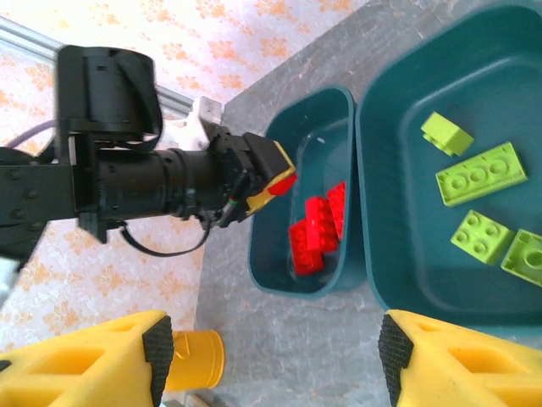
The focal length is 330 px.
Prompt: After exchanging the two side halves of this picture, would the right half contain the olive-green lego brick @ <495, 170>? Format: JSON
Response: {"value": "no"}

Prompt: Which side should I shove the olive-green lego brick @ <495, 170> from, right or left, so it slides out of the frame across the closer side edge? Format: JSON
Response: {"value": "left"}

